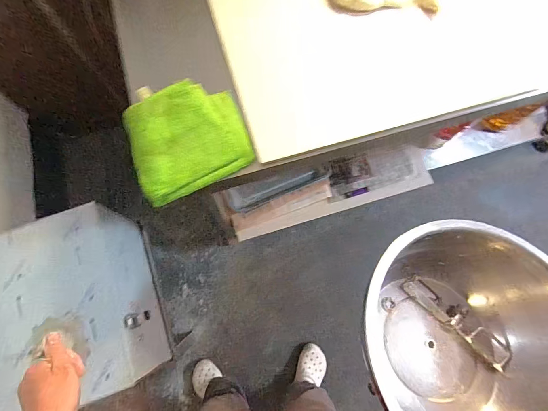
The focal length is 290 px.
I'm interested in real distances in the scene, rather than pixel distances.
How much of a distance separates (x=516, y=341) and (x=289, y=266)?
0.887 meters

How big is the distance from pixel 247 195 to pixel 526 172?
5.114 feet

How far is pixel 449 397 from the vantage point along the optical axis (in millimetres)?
570

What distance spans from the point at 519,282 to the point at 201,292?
1151 millimetres

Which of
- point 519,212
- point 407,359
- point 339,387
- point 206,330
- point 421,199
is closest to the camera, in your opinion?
point 407,359

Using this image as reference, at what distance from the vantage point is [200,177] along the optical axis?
1.756 feet

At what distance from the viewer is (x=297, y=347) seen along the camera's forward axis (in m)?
1.277

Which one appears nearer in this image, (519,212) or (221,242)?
(221,242)

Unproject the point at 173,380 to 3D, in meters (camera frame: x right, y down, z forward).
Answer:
(-0.420, 0.735, 1.239)

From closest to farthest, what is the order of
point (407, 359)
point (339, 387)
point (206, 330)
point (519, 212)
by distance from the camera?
point (407, 359) < point (339, 387) < point (206, 330) < point (519, 212)

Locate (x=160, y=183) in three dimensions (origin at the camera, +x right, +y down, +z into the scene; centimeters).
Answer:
(-19.7, -3.8, 51.3)

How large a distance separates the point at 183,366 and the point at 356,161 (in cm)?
113.1

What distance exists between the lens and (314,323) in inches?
51.34

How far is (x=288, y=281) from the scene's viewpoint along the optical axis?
4.488ft

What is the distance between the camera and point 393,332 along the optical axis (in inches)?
23.41

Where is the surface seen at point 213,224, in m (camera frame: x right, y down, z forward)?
(-0.286, 0.088, 1.385)

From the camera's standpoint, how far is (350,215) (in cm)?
131.6

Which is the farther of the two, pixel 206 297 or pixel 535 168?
pixel 535 168

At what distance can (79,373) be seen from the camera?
41.6 cm

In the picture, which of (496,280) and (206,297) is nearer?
(496,280)

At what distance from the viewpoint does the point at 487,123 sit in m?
1.234

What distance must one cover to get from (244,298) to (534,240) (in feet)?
5.625

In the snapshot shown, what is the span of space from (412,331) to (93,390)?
693 millimetres
